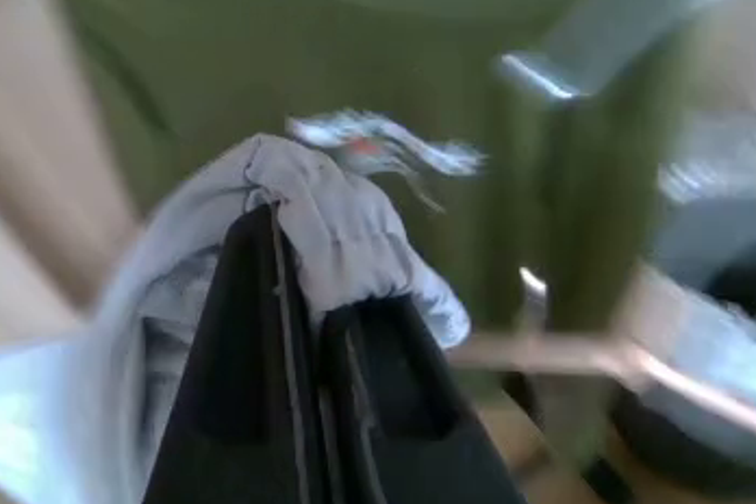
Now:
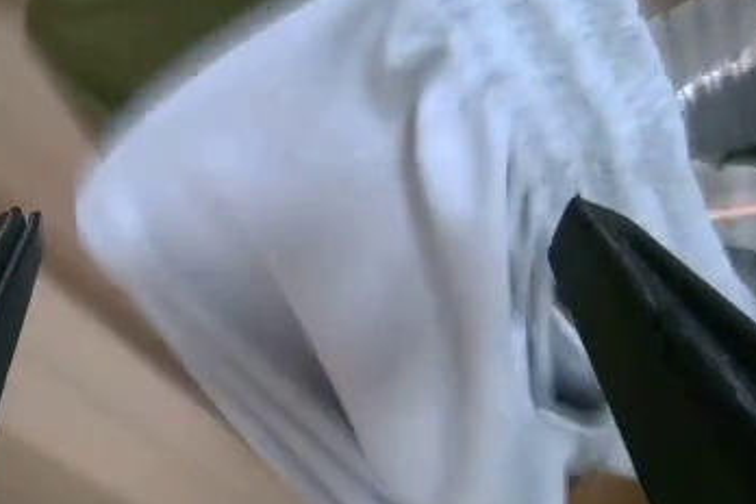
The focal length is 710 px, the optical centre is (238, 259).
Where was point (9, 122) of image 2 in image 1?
[13, 65]
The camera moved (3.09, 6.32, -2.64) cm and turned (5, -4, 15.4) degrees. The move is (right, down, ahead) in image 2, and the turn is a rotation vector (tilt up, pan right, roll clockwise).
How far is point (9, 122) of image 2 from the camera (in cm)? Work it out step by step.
Same point in image 1: (13, 65)
Lens distortion: small
Without the rotation = (13, 65) rotated by (-5, 4, -15.4) degrees = (36, 190)
Shift in y = 190 - 122 = 68 px
Pixels from centre = 190 - 259 = -69 px
Depth = (focal length * move down - pixels from centre * move ahead) / shift = (710 * 6.32 - (-69) * (-2.64)) / 68 = (4487.2 - 182.16) / 68 = 4305.04 / 68 = 63.3 cm
